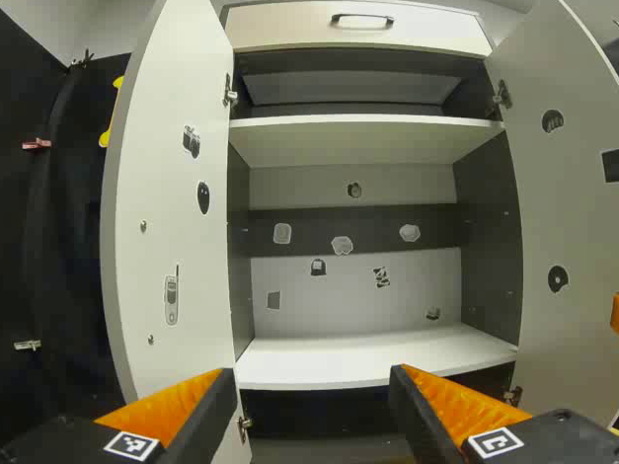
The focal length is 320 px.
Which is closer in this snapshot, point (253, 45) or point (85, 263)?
point (253, 45)

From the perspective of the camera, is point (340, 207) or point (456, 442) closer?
point (456, 442)

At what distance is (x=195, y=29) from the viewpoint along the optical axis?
29.7cm

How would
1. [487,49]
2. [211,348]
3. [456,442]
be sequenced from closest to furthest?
[456,442]
[211,348]
[487,49]

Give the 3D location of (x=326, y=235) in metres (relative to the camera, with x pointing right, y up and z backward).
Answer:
(0.037, -0.009, -0.698)

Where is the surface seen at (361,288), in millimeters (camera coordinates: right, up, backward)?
(117, -145, -692)

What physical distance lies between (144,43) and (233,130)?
0.288m

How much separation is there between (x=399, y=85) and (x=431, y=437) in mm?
716

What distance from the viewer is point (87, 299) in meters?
0.746

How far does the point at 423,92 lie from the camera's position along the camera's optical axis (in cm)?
63.7

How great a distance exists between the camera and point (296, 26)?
1.549 feet

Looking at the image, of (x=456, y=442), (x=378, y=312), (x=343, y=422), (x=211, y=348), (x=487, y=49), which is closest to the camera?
(x=456, y=442)

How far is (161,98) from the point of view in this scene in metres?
0.246

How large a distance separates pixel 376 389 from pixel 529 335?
0.427 m

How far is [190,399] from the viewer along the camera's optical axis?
0.371 ft

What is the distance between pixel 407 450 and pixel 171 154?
614 mm

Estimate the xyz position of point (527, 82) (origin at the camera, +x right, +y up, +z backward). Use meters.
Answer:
(0.332, 0.254, -0.342)

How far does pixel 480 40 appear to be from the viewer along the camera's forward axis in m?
0.451

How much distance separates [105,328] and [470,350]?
3.053 ft

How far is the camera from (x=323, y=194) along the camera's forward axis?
2.303 ft

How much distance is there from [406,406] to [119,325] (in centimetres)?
18.6

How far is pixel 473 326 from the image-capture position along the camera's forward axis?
0.596 meters

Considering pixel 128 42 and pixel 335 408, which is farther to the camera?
pixel 128 42
